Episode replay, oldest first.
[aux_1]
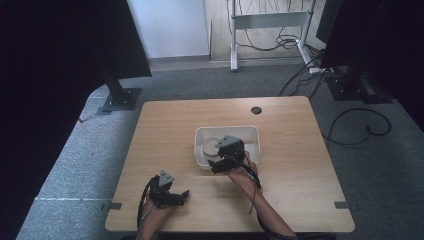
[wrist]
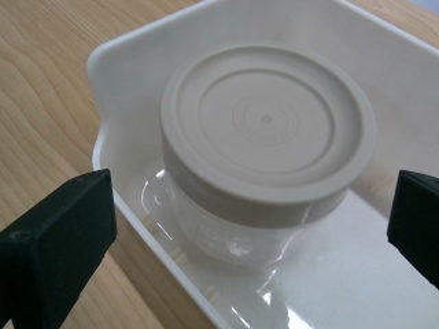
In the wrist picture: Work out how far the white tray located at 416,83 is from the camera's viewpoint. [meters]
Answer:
0.144
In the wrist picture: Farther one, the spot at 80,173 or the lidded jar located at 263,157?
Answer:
spot at 80,173
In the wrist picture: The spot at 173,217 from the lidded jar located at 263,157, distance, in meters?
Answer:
0.092
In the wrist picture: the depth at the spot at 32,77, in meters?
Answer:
0.235
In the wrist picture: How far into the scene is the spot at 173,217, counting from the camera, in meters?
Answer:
0.177
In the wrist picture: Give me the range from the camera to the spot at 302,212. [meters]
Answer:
0.095
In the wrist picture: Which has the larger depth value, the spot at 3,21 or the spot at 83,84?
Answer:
spot at 3,21
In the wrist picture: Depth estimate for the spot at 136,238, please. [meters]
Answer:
0.171
